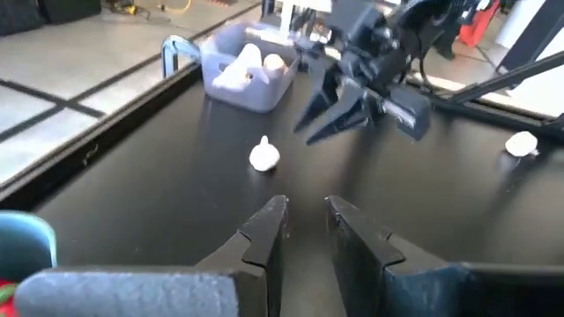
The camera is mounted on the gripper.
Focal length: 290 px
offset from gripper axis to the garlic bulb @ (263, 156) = left by 4 centimeters, down by 6 centimeters
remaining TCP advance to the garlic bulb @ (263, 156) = 24 centimeters
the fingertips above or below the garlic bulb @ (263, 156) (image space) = below
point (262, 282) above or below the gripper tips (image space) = below
